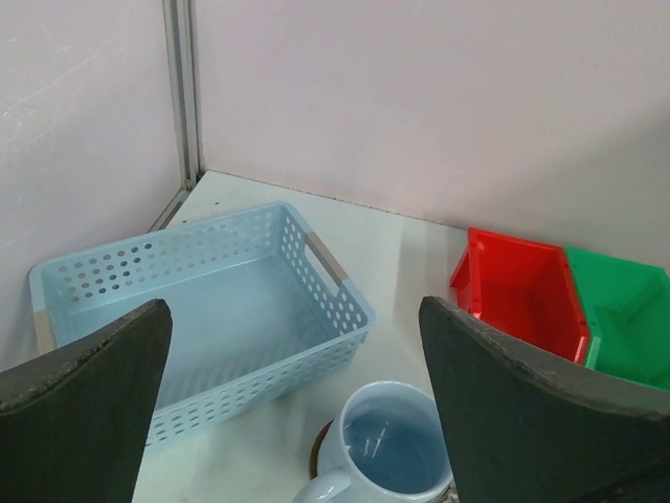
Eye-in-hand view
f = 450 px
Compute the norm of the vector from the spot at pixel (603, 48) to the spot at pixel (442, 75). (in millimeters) ~176 mm.
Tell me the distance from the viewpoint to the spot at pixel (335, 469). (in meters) ~0.325 m.
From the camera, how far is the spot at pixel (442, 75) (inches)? ~22.9 in.
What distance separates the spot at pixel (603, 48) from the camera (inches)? ~21.0 in.
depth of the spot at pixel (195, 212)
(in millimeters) ~652 mm.
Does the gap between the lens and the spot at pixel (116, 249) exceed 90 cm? No.
